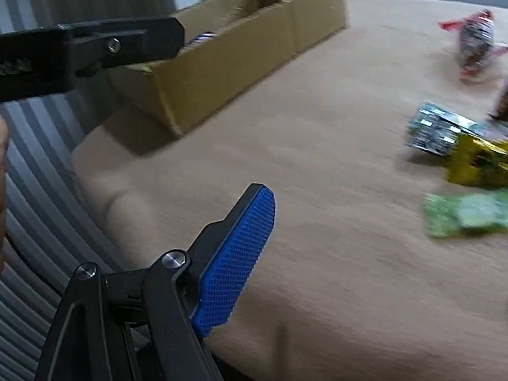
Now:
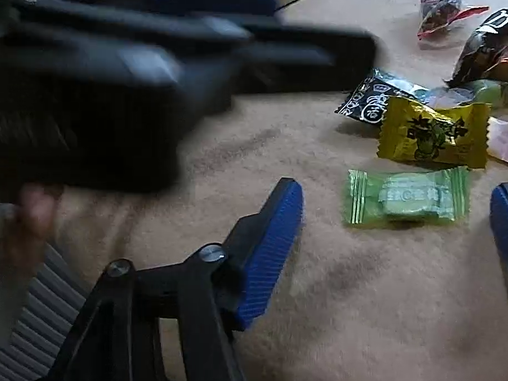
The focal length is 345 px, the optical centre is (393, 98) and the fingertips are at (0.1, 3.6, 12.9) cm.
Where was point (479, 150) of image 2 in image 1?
out of view
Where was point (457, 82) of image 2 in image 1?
[501, 116]
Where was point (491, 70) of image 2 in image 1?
out of view
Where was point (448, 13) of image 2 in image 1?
[485, 51]
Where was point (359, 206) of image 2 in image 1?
[442, 223]
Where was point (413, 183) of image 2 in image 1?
[480, 202]
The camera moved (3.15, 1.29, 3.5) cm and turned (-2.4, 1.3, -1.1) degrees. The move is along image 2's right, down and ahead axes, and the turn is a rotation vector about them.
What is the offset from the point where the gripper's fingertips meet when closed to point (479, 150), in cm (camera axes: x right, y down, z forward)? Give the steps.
Same point in image 1: out of view, so can't triangulate
Depth: about 13.8 cm
Right of the camera: about 3.6 cm
Down from the camera: about 2.1 cm
From the fingertips = (right, down, depth) - fingertips = (3.6, 2.1, 13.8) - (0.1, 3.6, 12.9) = (3.5, -1.5, 0.9) cm
Between the fingers? maybe
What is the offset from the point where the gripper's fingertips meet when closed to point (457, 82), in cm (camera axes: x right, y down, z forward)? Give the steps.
Same point in image 1: (501, 116)
Lens distortion: too large to triangulate
Depth: about 18.5 cm
Right of the camera = (x - centre x) * depth / focal length = (457 - 393) * 18.5 / 345 = 3.4 cm
Down from the camera = (y - centre y) * depth / focal length = (82 - 98) * 18.5 / 345 = -0.9 cm
From the fingertips = (right, down, depth) - fingertips = (3.4, -0.9, 18.5) - (0.1, 3.6, 12.9) = (3.3, -4.5, 5.6) cm
Between the fingers? no
